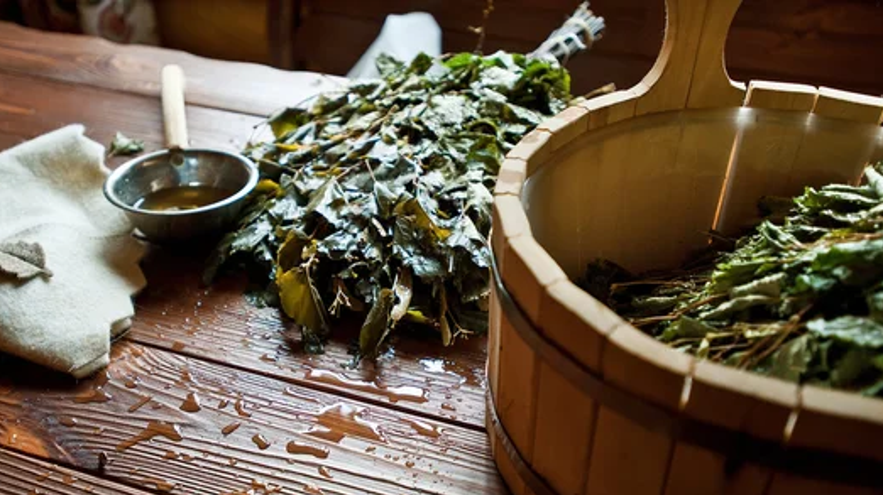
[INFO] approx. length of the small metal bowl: 14 cm
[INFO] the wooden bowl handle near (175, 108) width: 2 cm
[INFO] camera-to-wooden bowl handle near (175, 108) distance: 120 cm
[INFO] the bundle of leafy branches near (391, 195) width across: 33 cm
